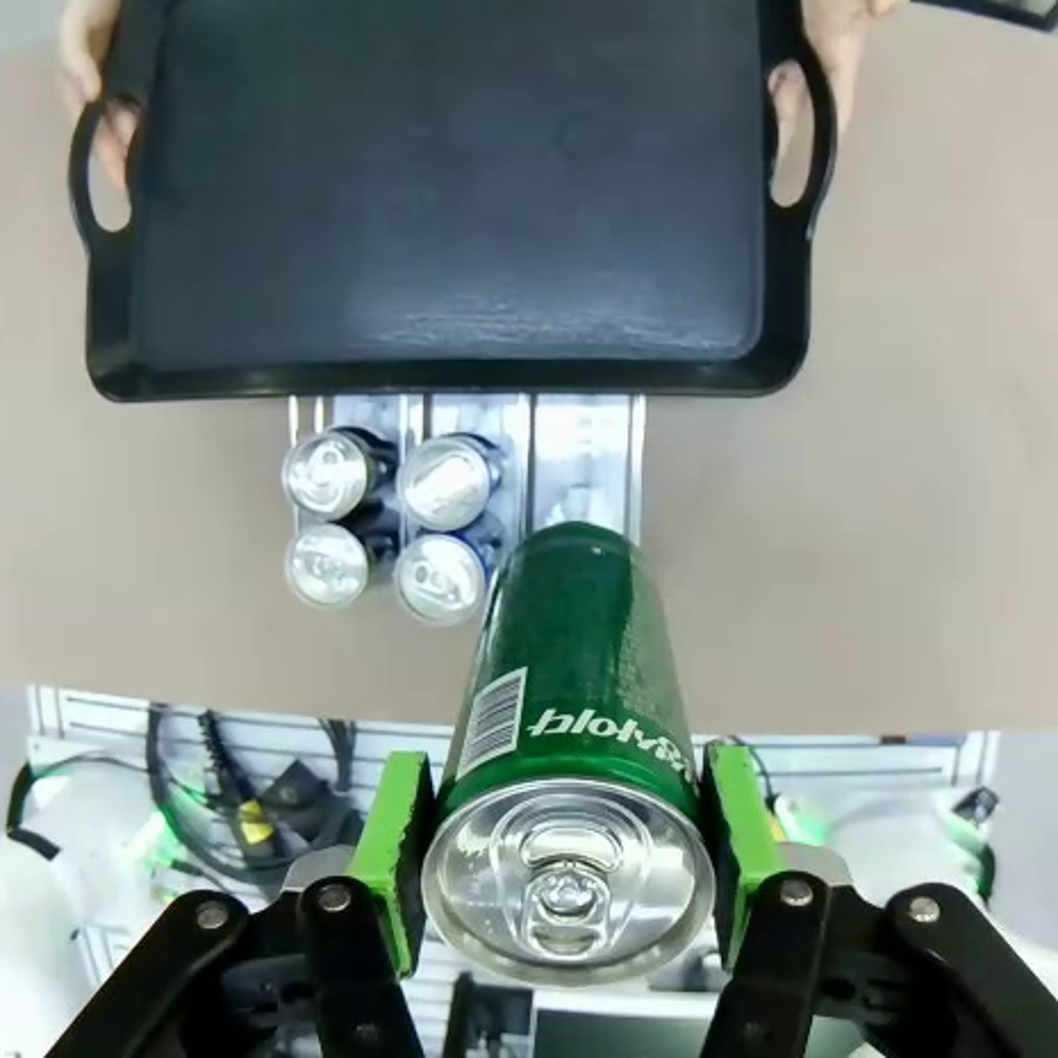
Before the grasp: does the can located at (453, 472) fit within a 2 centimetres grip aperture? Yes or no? No.
